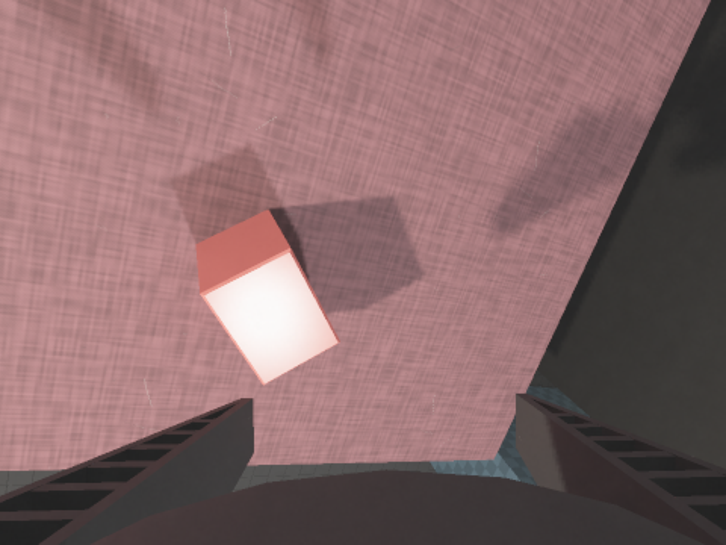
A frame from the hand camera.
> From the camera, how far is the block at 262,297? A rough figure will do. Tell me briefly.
Somewhere near 0.23 m.
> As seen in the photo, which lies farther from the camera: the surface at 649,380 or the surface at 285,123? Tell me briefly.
The surface at 649,380, by depth.
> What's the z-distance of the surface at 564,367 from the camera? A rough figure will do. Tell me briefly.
Depth: 0.68 m.
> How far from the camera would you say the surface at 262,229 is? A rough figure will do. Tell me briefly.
Approximately 0.26 m.
